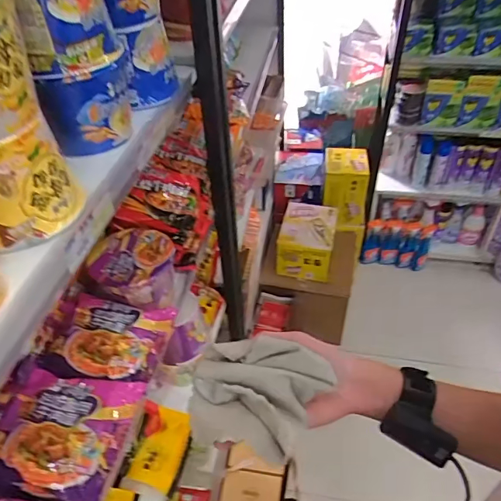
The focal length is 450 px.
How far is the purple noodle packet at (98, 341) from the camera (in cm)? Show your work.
Endpoints: (37, 362), (175, 314)
Actual span ≈ 21.3 cm
Span in the image = √((175 - 37)² + (362 - 314)²) = 146 px
Depth = focal length × actual span / span in the image = 450 × 21.3 / 146 = 65.7 cm
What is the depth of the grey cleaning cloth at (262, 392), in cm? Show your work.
Endpoints: (192, 381), (337, 381)
Actual span ≈ 13.8 cm
Span in the image = 337 - 192 = 145 px
Depth = focal length × actual span / span in the image = 450 × 13.8 / 145 = 42.8 cm
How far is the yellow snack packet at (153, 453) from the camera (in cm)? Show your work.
Endpoints: (172, 409), (150, 488)
Actual span ≈ 16.1 cm
Span in the image = √((172 - 150)² + (488 - 409)²) = 82 px
Depth = focal length × actual span / span in the image = 450 × 16.1 / 82 = 88.4 cm
